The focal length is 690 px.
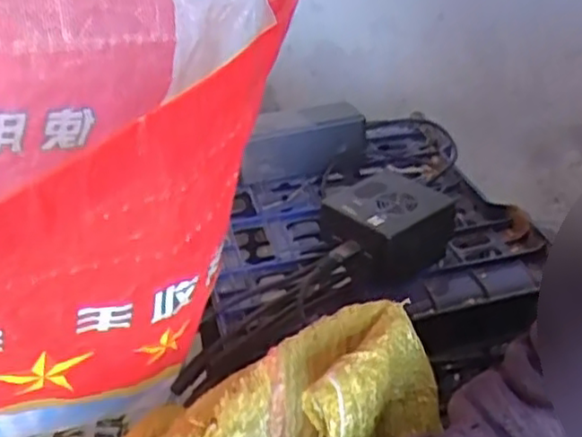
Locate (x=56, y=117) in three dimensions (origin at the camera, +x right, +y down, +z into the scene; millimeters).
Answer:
(-122, -52, 361)

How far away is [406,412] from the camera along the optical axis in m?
0.351

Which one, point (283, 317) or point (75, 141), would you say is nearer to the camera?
point (75, 141)

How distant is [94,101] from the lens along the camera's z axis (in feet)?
1.285

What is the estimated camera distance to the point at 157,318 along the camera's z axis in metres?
0.359

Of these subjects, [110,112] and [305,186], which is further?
[305,186]

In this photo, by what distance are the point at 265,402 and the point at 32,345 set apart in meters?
0.115

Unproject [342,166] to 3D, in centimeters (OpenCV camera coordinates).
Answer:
(4.9, -5.0, 65.8)

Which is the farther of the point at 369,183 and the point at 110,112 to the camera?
the point at 369,183

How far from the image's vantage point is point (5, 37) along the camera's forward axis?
0.315m

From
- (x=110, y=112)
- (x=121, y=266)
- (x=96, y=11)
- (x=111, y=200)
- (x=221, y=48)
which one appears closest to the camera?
(x=111, y=200)

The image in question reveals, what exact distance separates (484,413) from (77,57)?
0.259 m

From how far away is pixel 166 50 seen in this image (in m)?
0.401

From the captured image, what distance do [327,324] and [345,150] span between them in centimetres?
30.9

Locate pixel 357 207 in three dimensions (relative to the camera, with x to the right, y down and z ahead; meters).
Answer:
(0.051, -0.008, 0.525)

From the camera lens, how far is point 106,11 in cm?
36.2

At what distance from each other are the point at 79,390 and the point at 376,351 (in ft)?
0.549

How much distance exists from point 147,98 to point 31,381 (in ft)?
0.571

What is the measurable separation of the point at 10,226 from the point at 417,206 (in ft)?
1.137

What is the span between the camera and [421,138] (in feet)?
2.464

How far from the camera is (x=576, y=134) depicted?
0.887 metres

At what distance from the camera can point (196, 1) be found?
39.1cm

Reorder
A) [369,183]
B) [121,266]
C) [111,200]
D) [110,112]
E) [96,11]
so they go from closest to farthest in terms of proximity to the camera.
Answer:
[111,200], [121,266], [96,11], [110,112], [369,183]
